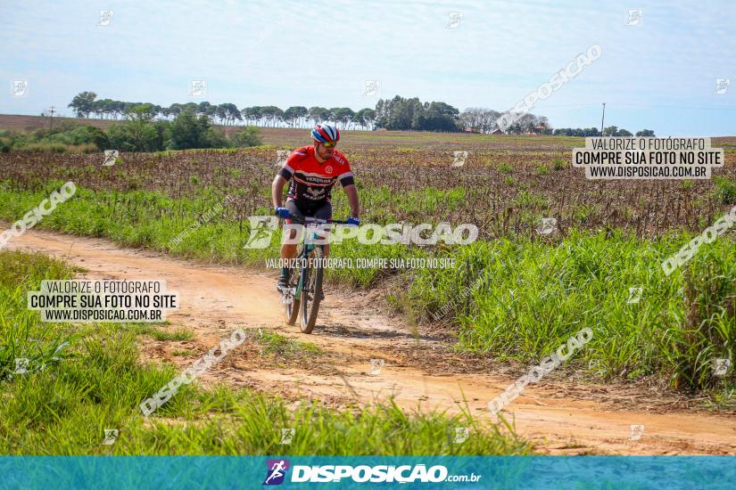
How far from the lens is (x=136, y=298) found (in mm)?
8909

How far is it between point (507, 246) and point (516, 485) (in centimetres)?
609

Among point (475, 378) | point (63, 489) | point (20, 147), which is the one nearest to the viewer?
point (63, 489)

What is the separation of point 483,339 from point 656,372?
2.01 metres

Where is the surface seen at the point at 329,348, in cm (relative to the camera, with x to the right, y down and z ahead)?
(-45, 121, 763)

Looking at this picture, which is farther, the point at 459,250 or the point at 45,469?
the point at 459,250

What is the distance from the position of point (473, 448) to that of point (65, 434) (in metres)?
2.70

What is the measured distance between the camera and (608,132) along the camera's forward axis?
7453 centimetres

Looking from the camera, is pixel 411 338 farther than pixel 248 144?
No

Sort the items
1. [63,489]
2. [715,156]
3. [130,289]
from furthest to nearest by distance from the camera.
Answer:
[715,156] > [130,289] > [63,489]

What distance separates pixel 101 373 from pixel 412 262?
233 inches

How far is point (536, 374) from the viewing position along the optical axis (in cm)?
667

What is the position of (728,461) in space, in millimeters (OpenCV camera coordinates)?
(2344, 1413, 4232)

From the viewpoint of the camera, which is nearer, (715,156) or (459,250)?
(459,250)

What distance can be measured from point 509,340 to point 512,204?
830cm

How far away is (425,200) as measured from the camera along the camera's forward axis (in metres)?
17.1

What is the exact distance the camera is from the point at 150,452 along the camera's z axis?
397cm

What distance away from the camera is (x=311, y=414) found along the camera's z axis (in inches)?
160

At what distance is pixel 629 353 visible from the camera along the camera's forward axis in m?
6.47

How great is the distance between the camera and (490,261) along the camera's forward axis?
9.19 meters

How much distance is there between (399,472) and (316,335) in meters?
4.91

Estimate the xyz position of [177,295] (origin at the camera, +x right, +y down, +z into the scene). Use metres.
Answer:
(-3.06, 0.81, 10.51)

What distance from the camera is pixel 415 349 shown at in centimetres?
780
